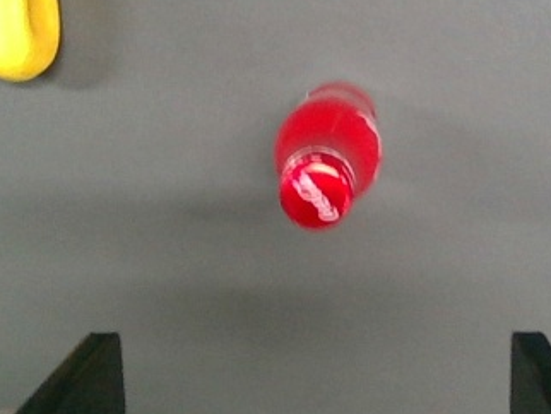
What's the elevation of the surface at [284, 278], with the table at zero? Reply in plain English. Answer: Its height is 0.0 centimeters.
